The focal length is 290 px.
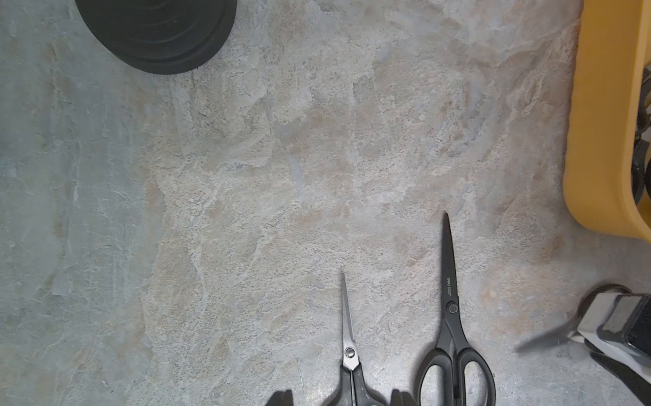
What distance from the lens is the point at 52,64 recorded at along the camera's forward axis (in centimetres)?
23.9

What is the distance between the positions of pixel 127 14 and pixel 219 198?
13.1 centimetres

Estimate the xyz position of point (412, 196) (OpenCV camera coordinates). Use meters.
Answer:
(0.072, -0.004, 0.240)

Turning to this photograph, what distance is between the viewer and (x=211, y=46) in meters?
0.233

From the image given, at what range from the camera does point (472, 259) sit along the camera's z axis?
238 mm

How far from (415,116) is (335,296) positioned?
6.04 inches

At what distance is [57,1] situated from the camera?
24.0 centimetres

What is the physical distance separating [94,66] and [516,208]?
1.140ft

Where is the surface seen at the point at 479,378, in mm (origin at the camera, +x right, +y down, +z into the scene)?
(135, 144, 235)

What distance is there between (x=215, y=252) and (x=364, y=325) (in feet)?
0.433

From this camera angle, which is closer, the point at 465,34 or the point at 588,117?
the point at 588,117

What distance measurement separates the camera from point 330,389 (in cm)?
23.4

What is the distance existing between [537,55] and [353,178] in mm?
184

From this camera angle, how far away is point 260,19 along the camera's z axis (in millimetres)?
242

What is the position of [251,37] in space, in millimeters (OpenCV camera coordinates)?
(-56, -118, 242)

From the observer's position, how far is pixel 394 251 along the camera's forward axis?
9.36 inches

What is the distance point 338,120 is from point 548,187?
18.9 cm

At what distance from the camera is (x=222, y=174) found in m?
0.238

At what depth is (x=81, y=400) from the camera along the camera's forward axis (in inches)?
9.15
